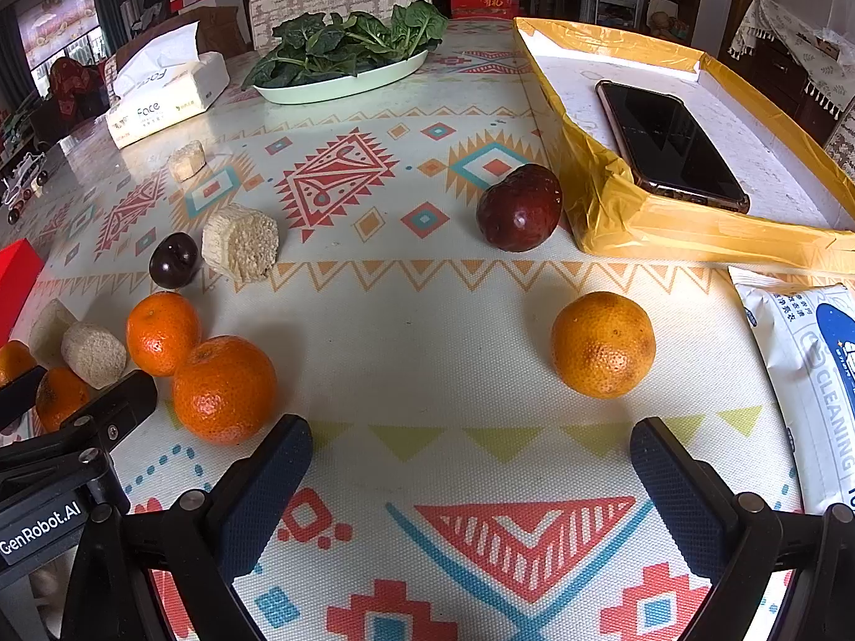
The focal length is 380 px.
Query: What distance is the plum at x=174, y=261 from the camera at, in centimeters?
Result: 13.7 centimeters
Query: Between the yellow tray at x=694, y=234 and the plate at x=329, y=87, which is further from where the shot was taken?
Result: the plate
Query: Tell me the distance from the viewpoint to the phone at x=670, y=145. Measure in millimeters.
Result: 202 millimeters
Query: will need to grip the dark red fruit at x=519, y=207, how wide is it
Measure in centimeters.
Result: 3.1 centimeters
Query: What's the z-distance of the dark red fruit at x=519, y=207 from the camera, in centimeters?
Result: 14.0 centimeters
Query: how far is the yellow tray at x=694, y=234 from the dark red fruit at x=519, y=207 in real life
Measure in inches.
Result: 2.9 inches
